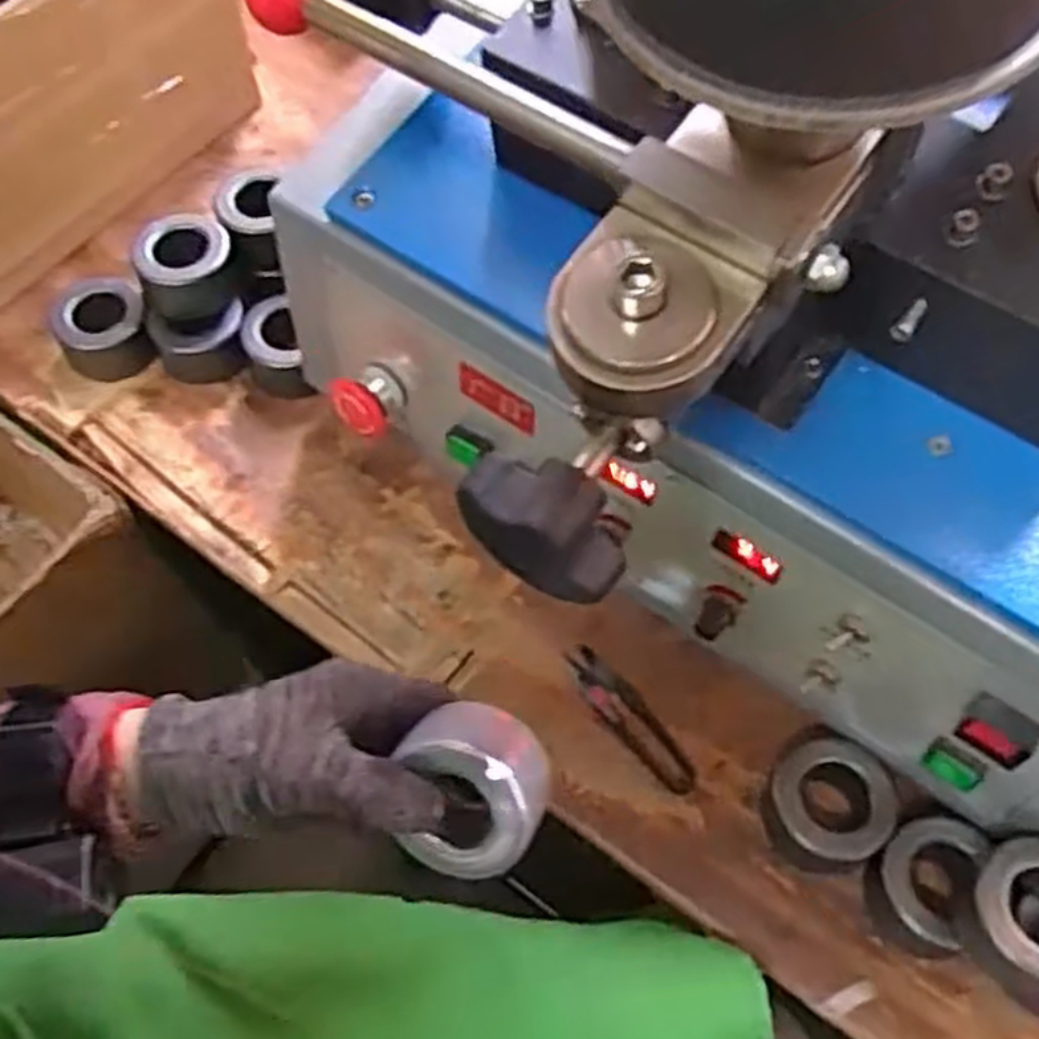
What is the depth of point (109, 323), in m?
0.67
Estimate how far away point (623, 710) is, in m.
0.57
